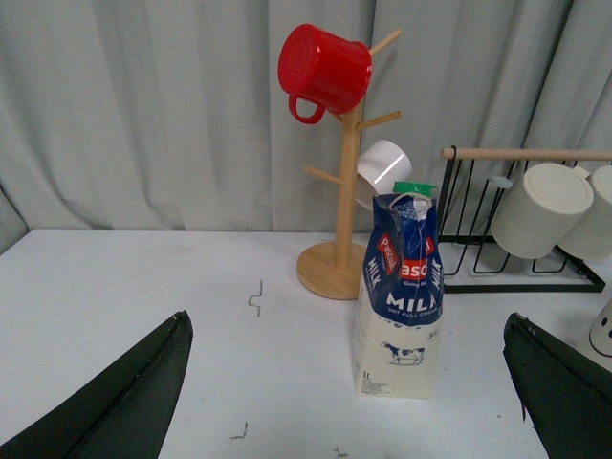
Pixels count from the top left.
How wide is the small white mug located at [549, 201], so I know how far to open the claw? 7.6 centimetres
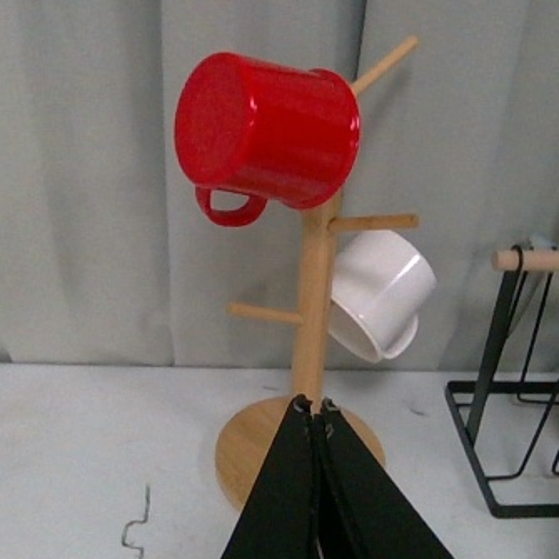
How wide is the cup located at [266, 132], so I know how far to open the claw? 9.0 centimetres
